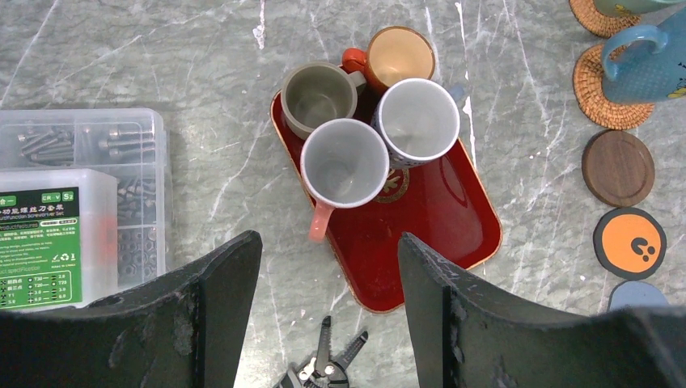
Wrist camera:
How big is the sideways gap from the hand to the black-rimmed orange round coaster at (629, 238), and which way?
Right: 13.1 inches.

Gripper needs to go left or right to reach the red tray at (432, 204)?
Right.

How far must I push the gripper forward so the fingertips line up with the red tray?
About 5.7 inches.

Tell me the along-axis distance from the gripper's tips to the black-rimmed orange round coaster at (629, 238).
About 5.3 inches.

